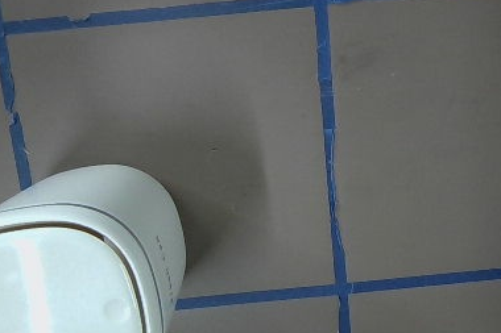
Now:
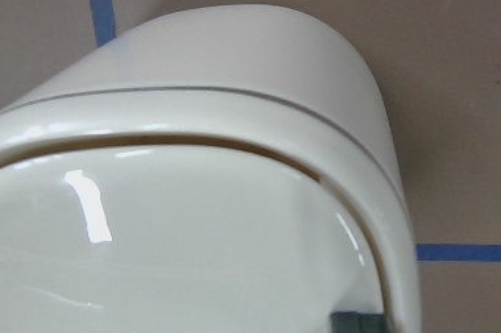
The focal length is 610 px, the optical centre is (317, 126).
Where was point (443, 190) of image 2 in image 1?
[226, 259]
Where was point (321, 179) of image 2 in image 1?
[104, 240]
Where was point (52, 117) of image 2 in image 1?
out of view
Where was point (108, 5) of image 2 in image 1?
[27, 170]
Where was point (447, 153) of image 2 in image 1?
[224, 237]
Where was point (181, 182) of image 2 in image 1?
[46, 242]
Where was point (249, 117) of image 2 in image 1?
[73, 214]
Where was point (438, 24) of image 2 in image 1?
[206, 166]
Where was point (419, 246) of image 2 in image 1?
[219, 296]
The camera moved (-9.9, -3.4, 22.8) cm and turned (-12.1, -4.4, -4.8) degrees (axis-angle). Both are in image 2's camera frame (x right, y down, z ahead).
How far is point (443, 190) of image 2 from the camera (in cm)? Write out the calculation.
Match in image 1: (226, 259)
Lens distortion: small
Without the rotation = (226, 259) rotated by (12.1, 4.4, 4.8) degrees = (270, 122)
Parallax in x = 270 − 443 = -173 px
Pixels from centre = 270 − 317 = -47 px
Depth = (focal length × move right − pixels from centre × move ahead) ÷ parallax = (610 × (-9.9) − (-47) × 22.8) ÷ (-173) = (-6039 − (-1071.6)) ÷ (-173) = -4967.4 ÷ (-173) = 28.7 cm
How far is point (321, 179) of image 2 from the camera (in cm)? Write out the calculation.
Match in image 1: (104, 240)
Lens distortion: small
Without the rotation = (104, 240) rotated by (12.1, 4.4, 4.8) degrees = (155, 93)
Parallax in x = 155 − 321 = -166 px
Pixels from centre = 155 − 317 = -162 px
Depth = (focal length × move right − pixels from centre × move ahead) ÷ parallax = (610 × (-9.9) − (-162) × 22.8) ÷ (-166) = (-6039 − (-3693.6)) ÷ (-166) = -2345.4 ÷ (-166) = 14.1 cm
